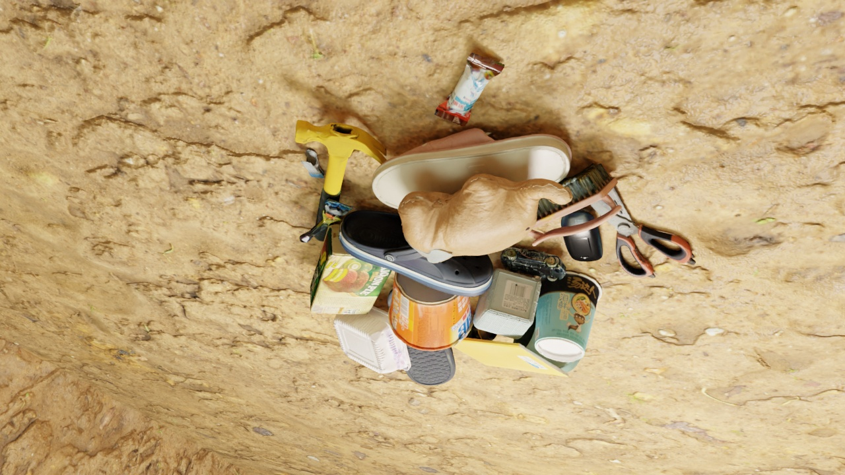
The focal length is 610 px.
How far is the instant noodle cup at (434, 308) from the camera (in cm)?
102.8
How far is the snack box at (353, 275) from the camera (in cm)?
107.6
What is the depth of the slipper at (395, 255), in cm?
93.9
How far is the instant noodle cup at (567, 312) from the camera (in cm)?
99.1
